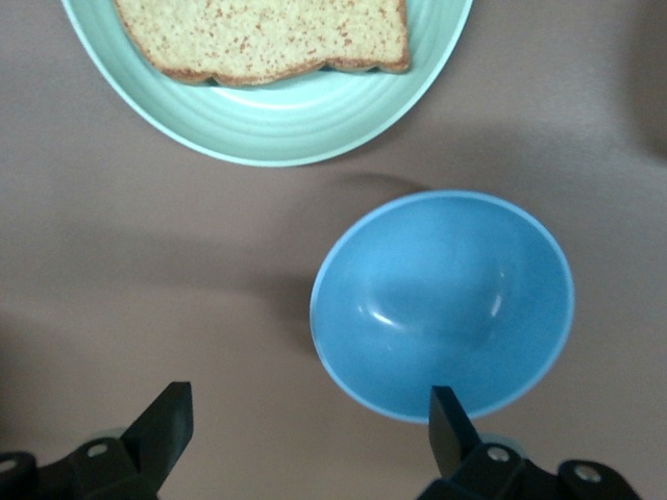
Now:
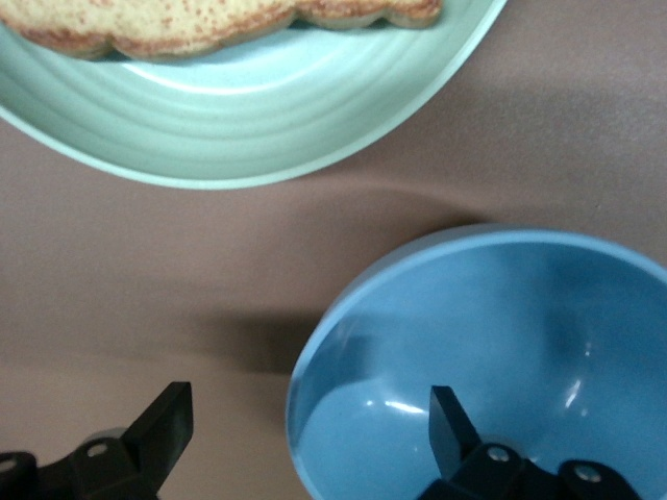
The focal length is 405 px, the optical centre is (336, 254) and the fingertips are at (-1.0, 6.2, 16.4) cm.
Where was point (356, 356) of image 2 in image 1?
[350, 282]
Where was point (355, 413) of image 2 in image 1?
[351, 320]
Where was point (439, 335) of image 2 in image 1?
[404, 265]
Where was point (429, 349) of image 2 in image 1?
[398, 274]
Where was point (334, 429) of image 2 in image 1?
[339, 334]
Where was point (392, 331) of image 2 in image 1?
[372, 260]
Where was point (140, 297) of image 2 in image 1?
[204, 247]
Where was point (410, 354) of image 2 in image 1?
[383, 277]
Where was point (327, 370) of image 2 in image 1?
[332, 289]
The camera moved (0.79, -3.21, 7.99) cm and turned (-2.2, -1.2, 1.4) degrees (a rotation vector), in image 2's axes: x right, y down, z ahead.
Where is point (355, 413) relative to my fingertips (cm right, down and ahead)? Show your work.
Match in image 1: (351, 320)
Lens distortion: small
Without the rotation = (351, 320) rotated by (2.2, 1.2, -1.4) degrees = (361, 304)
Disparity in y = 304 - 413 = -109 px
Pixels from centre = 304 - 254 = 50 px
Depth = (focal length * move down - pixels from centre * move ahead) / disparity = (405 * (-3.21) - 50 * 7.99) / (-109) = (-1300.05 - 399.5) / (-109) = -1699.55 / (-109) = 15.6 cm
Right of the camera = (x - centre x) * depth / focal length = (355 - 336) * 15.6 / 405 = 0.7 cm
Down from the camera = (y - centre y) * depth / focal length = (413 - 254) * 15.6 / 405 = 6.1 cm
Offset = (right, down, depth) - fingertips = (0.7, 6.1, 15.6) - (-1.0, 6.2, 16.4) = (1.7, -0.1, -0.8) cm
Between the fingers? yes
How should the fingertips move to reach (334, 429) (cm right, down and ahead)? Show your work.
Match in image 1: (339, 334)
Lens distortion: small
Without the rotation = (339, 334) rotated by (2.2, 1.2, -1.4) degrees = (349, 318)
Disparity in y = 318 - 429 = -111 px
Pixels from centre = 318 - 254 = 64 px
Depth = (focal length * move down - pixels from centre * move ahead) / disparity = (405 * (-3.21) - 64 * 7.99) / (-111) = (-1300.05 - 511.36) / (-111) = -1811.41 / (-111) = 16.3 cm
Right of the camera = (x - centre x) * depth / focal length = (334 - 336) * 16.3 / 405 = -0.1 cm
Down from the camera = (y - centre y) * depth / focal length = (429 - 254) * 16.3 / 405 = 7.0 cm
Offset = (right, down, depth) - fingertips = (-0.1, 7.0, 16.3) - (-1.0, 6.2, 16.4) = (0.9, 0.8, -0.1) cm
Between the fingers? yes
